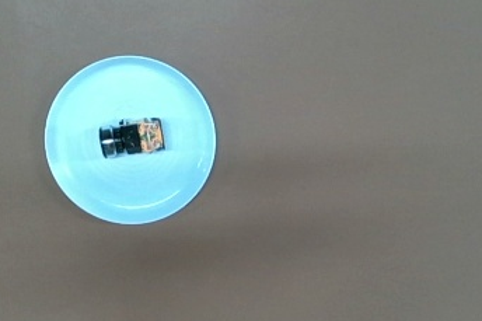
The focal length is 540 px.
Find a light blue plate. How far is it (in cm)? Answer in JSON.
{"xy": [131, 188], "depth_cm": 61.2}
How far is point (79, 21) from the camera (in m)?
0.576
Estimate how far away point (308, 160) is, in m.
0.620
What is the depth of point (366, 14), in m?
0.590
